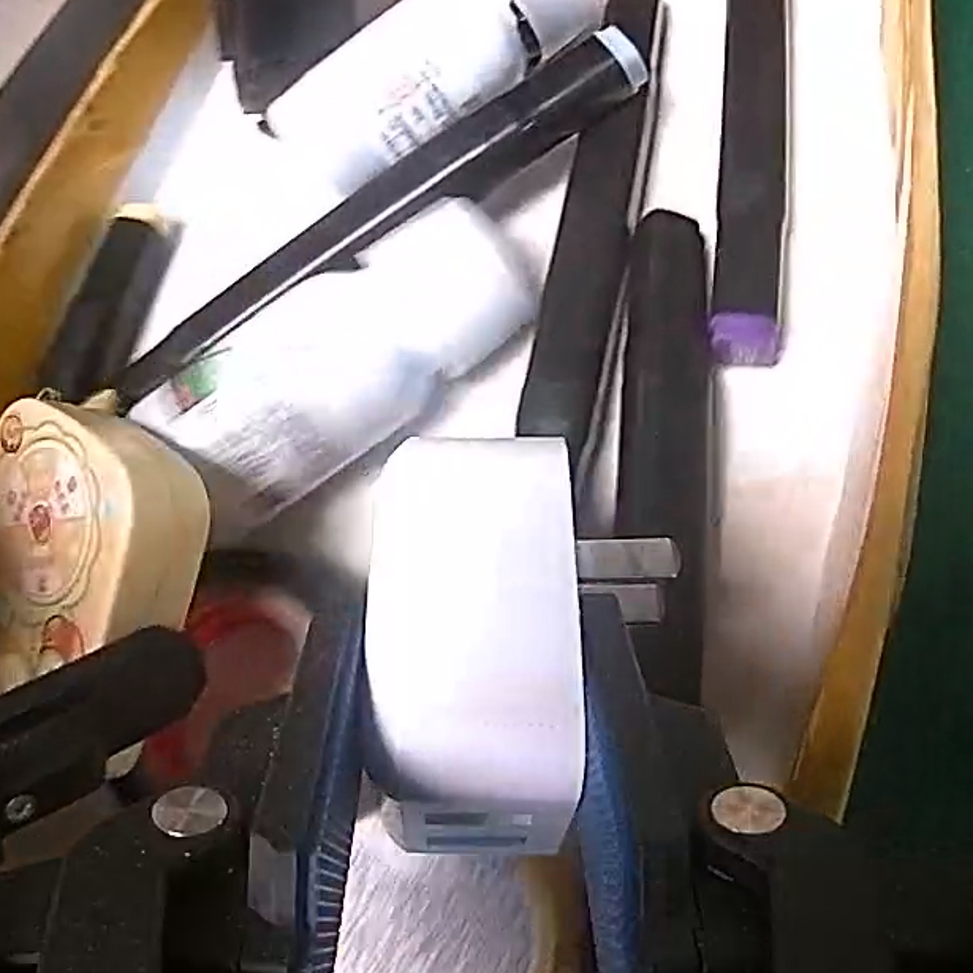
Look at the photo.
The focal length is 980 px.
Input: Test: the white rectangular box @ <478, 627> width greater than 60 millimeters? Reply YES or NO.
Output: NO
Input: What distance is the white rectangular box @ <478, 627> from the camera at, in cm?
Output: About 11 centimeters
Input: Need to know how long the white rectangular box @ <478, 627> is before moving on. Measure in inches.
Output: About 2 inches
